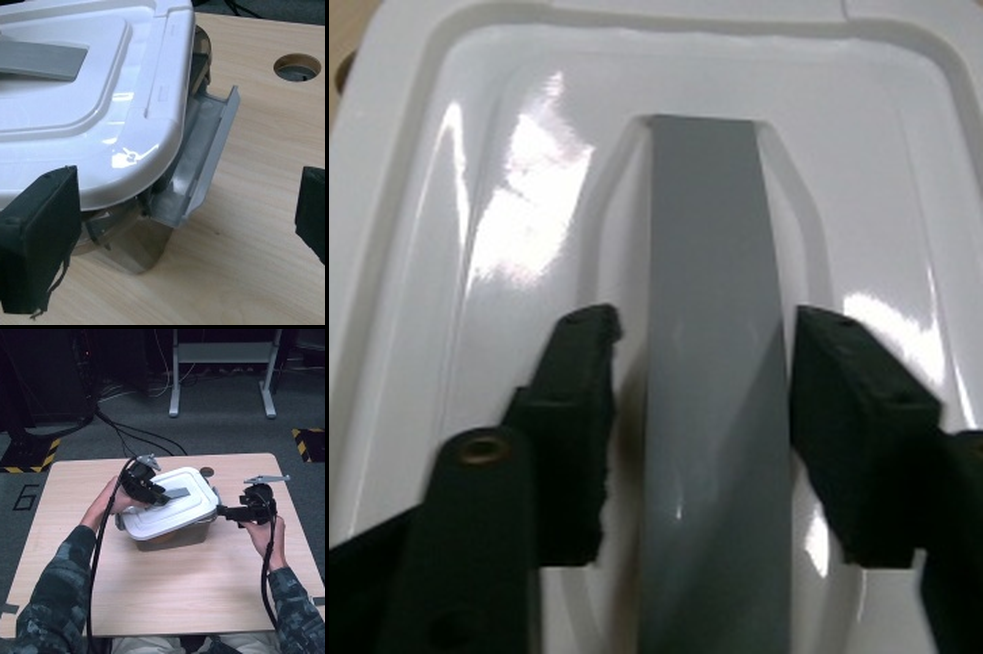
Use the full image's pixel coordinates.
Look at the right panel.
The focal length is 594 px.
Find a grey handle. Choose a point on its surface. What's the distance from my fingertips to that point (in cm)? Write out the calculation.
Where the fingertips would meet: at (704, 366), depth: about 11.4 cm
Grey handle: at (712, 355), depth: about 9.4 cm
Ahead = object depth - fingertip depth = 9.4 - 11.4 = -2.0 cm
Right of the fingertips: about 0.0 cm
Down from the fingertips: about -0.3 cm
Distance = sqrt(ahead^2 + right^2 + down^2) = sqrt((-2.0)^2 + 0.0^2 + (-0.3)^2) = 2.0 cm
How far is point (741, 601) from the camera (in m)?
0.081
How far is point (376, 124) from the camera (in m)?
0.126
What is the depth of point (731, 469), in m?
0.087
